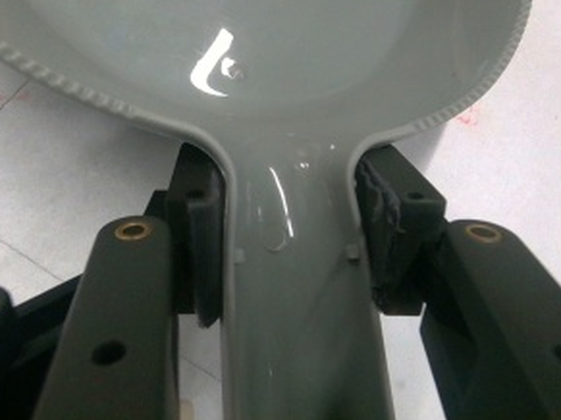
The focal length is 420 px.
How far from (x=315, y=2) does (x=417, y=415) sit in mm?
125

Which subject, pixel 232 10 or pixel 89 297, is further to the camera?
pixel 232 10

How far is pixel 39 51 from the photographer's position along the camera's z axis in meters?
0.082

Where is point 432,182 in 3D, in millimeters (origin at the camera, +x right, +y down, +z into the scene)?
(50, -9, 140)

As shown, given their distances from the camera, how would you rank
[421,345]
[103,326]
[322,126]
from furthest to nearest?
[421,345], [322,126], [103,326]

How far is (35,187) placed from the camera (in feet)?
0.332

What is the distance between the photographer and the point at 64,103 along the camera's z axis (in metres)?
0.108

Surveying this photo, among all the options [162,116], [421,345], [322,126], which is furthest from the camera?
[421,345]

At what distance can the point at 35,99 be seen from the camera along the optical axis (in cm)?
10.5

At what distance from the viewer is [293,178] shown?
0.299 ft

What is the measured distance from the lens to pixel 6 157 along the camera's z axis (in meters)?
0.100

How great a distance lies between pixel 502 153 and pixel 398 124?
76 mm

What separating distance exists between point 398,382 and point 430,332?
50 mm

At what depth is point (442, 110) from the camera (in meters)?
0.097

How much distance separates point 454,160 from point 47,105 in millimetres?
126

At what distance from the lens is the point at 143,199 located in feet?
0.359

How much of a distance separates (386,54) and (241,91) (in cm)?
4.6

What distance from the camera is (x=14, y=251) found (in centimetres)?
9.7

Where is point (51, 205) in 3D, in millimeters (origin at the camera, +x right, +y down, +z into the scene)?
(-58, -1, 102)

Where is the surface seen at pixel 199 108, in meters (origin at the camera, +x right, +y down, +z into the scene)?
(-0.021, -0.026, 0.105)

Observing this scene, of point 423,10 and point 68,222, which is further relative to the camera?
point 423,10

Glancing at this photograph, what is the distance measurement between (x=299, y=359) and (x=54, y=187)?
0.241 ft

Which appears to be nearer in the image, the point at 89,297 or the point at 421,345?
the point at 89,297
